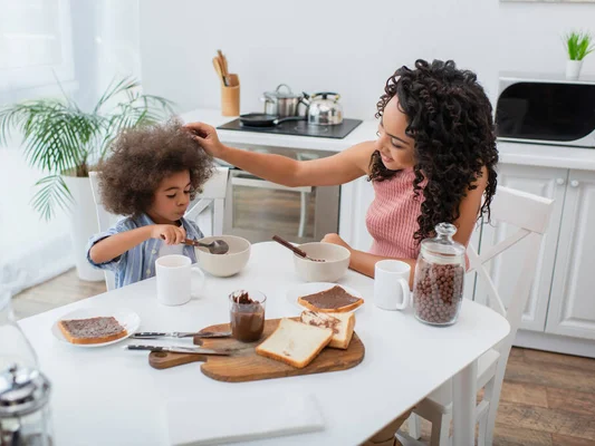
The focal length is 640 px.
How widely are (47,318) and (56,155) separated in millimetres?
1732

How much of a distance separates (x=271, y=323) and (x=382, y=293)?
0.85ft

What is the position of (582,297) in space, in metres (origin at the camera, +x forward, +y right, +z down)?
(2.63, 1.16, 0.30)

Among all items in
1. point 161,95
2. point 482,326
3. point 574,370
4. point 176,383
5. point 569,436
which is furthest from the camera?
point 161,95

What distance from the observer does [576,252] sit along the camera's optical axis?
259 centimetres

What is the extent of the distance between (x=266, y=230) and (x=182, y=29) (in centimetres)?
124

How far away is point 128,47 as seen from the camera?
11.3ft

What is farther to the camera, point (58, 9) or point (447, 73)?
point (58, 9)

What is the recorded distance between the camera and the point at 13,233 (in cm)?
293

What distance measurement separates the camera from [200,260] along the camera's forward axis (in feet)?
5.06

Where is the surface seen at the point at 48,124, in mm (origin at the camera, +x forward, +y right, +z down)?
(2798, -1093, -434)

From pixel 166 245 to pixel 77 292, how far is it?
161 cm

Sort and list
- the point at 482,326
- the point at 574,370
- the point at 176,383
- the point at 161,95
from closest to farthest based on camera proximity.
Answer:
the point at 176,383, the point at 482,326, the point at 574,370, the point at 161,95

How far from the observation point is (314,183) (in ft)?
6.63

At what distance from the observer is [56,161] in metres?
2.84

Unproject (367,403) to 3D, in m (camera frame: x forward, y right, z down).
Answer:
(1.07, 0.12, 0.30)

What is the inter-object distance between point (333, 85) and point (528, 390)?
66.1 inches

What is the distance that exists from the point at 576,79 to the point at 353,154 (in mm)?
1235

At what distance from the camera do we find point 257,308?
1.22 m

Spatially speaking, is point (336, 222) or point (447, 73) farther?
point (336, 222)

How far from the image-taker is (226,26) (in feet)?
10.8

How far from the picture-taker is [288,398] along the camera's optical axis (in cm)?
106

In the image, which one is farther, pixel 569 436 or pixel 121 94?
pixel 121 94
